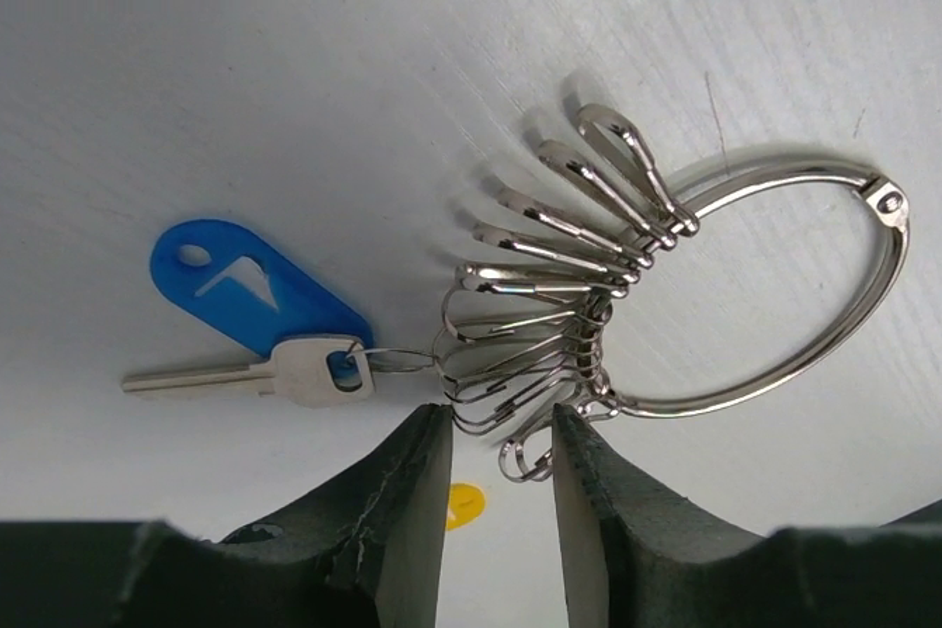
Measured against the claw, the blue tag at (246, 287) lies left.
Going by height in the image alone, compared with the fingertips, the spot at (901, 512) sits lower.
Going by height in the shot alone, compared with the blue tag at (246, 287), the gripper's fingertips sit lower.
